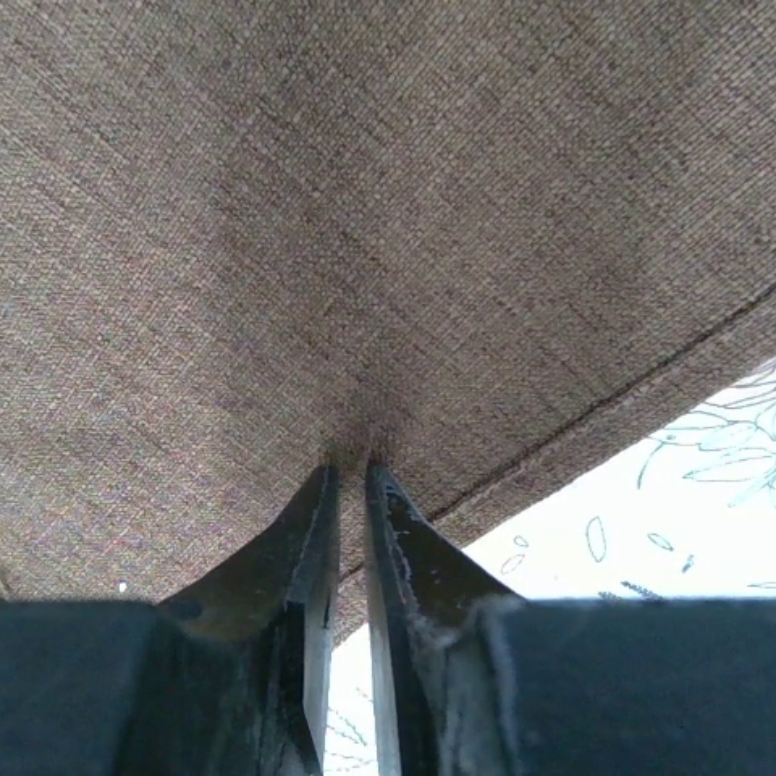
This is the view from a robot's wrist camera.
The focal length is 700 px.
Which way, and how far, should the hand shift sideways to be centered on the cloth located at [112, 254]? 44 mm left
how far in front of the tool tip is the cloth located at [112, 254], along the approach 22 mm
